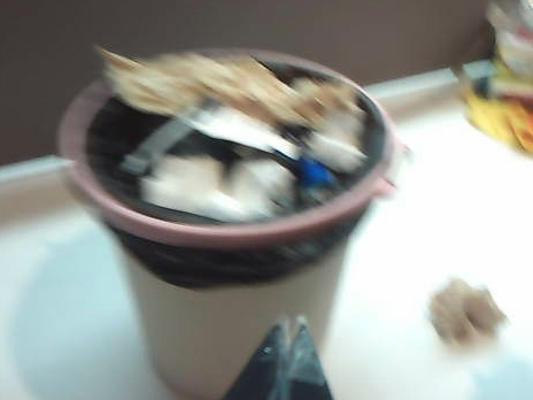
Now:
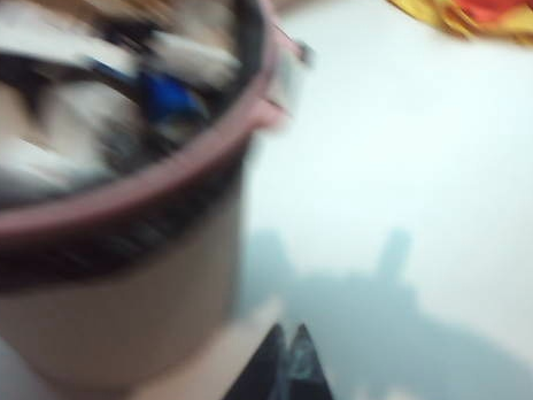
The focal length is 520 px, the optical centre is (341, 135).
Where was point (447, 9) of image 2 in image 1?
[524, 134]
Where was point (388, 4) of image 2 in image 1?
[471, 126]
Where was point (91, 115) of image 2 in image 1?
[266, 180]
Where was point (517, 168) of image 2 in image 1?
out of view
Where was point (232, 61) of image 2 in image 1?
[360, 154]
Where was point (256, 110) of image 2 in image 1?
[377, 184]
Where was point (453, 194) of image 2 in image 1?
[522, 292]
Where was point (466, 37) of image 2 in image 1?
out of view
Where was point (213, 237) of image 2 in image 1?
[332, 277]
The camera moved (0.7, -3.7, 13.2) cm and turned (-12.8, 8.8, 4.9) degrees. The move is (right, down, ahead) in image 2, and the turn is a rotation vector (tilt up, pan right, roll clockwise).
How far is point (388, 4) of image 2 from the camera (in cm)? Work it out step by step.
Same point in image 1: (471, 126)
Lens distortion: small
Without the rotation = (471, 126) rotated by (12.8, -8.8, -4.9) degrees = (385, 1)
Parallax in x = 385 - 388 = -3 px, too small to triangulate
Depth: about 81.7 cm
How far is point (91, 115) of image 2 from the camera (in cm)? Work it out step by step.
Same point in image 1: (266, 180)
Lens distortion: small
Without the rotation = (266, 180) rotated by (12.8, -8.8, -4.9) degrees = (180, 73)
Parallax in x = 180 - 91 = 89 px
Pixels from centre = 180 - 341 = -161 px
Depth = (focal length * move right - pixels from centre * move ahead) / parallax = (520 * 0.7 - (-161) * 13.2) / 89 = (364 - (-2125.2)) / 89 = 2489.2 / 89 = 28.0 cm
